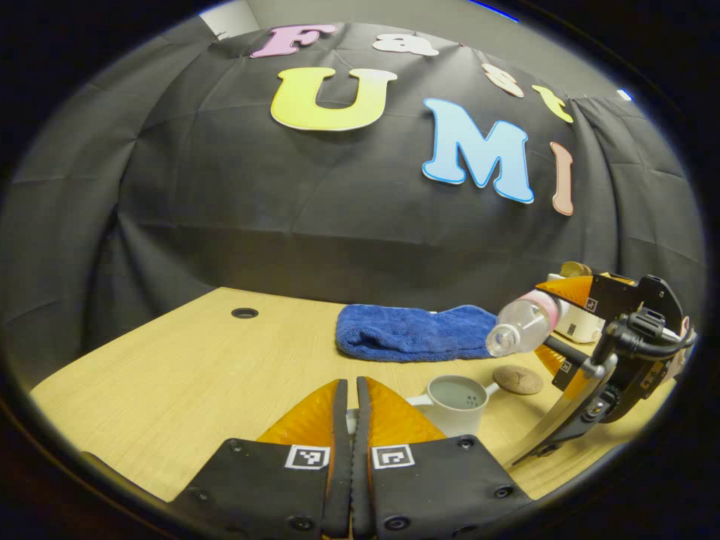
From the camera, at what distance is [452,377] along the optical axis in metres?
0.21

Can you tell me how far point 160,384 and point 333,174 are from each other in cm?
58.9

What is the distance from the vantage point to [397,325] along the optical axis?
426 millimetres

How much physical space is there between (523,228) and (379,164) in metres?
0.47

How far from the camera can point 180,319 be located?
0.36 m

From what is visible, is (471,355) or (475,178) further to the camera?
(475,178)

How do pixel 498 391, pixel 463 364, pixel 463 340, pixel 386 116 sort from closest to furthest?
pixel 498 391
pixel 463 364
pixel 463 340
pixel 386 116

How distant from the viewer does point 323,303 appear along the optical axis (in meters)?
0.59

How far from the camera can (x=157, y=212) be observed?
1.539 ft

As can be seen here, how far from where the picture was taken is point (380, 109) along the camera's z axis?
504mm

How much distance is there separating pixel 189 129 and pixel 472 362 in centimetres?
93.6

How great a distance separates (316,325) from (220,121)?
2.167ft

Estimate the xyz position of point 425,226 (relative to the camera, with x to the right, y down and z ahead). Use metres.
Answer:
(0.167, -0.124, 0.582)

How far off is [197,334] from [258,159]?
0.48 m

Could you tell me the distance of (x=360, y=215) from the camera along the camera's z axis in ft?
1.87

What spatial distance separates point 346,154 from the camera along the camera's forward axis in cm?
54.3

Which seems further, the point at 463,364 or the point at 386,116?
the point at 386,116

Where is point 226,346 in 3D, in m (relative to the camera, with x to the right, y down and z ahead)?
(-0.209, 0.135, 0.315)

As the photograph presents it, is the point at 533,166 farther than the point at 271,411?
Yes

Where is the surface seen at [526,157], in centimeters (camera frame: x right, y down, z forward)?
(55.1, -42.1, 55.8)

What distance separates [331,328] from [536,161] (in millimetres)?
859

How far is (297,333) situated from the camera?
41.1 cm

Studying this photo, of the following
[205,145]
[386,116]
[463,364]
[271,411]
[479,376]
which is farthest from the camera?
[386,116]
